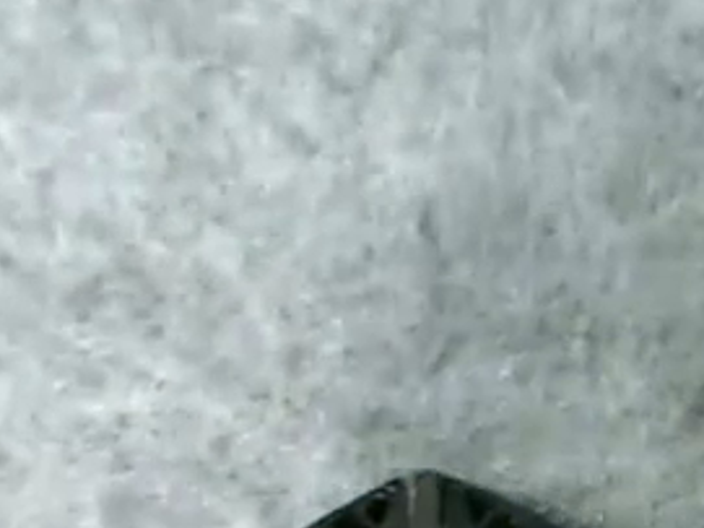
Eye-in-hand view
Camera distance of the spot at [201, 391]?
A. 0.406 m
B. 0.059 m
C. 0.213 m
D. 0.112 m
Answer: D.
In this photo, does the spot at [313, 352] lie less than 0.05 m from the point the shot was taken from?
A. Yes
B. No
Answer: B.
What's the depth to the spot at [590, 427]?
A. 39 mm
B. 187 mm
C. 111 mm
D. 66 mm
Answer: C.
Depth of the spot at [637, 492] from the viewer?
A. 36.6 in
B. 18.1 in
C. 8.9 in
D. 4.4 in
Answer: D.
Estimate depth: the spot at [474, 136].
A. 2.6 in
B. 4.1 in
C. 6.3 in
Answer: B.
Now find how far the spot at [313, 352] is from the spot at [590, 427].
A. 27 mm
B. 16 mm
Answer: A.
